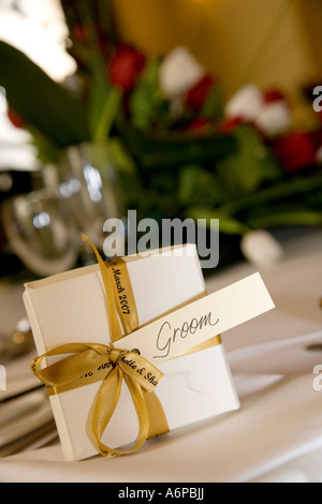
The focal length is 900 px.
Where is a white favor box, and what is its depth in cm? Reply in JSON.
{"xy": [88, 324], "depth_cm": 36.9}
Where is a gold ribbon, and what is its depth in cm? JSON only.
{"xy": [111, 364], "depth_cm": 37.0}
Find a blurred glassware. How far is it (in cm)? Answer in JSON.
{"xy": [90, 188], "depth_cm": 66.3}
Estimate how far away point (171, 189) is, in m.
0.685
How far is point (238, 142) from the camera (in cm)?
66.7
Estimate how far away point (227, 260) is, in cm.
66.6
